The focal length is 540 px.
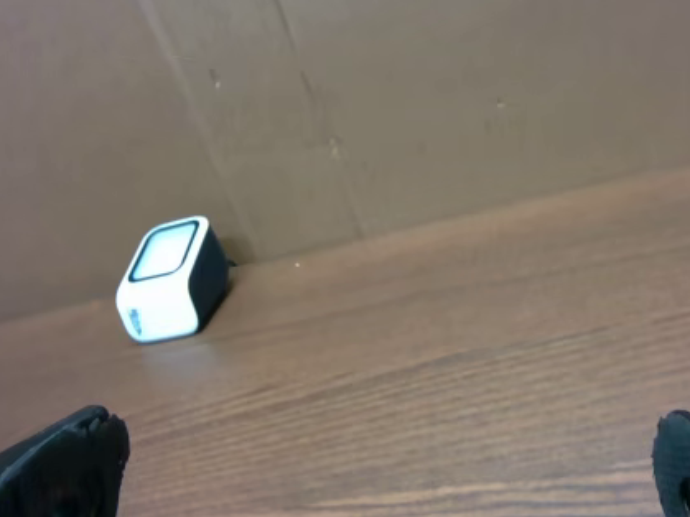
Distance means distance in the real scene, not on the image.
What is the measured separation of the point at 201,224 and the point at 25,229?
30.4 centimetres

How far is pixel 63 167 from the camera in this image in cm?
70.6

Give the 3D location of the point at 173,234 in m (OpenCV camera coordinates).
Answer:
(-0.193, -0.028, 0.633)

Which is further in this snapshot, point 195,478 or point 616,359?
point 195,478

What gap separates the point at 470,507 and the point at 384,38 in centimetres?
44.8

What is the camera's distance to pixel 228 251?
0.718 metres

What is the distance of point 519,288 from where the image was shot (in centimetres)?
44.8

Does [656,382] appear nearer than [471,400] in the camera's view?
Yes

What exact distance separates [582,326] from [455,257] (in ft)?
0.590

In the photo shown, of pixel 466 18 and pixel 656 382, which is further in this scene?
pixel 466 18

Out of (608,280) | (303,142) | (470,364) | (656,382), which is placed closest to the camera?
(656,382)

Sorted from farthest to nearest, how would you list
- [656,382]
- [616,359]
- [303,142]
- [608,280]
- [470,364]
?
[303,142] > [608,280] > [470,364] > [616,359] > [656,382]

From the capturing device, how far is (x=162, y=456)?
42.4cm

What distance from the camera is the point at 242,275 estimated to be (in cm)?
68.5

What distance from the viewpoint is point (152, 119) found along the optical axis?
647 millimetres

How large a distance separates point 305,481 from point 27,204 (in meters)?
0.601

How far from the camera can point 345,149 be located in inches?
24.21

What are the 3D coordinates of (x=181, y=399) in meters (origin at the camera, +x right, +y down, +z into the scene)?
(-0.140, 0.122, 0.484)

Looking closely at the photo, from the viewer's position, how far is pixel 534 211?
56.6cm

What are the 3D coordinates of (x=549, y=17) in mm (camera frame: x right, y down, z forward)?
(202, -239, 503)

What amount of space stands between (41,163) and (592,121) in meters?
0.666

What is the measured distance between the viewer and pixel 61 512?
8.5 cm

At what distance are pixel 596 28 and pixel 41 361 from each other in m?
0.715
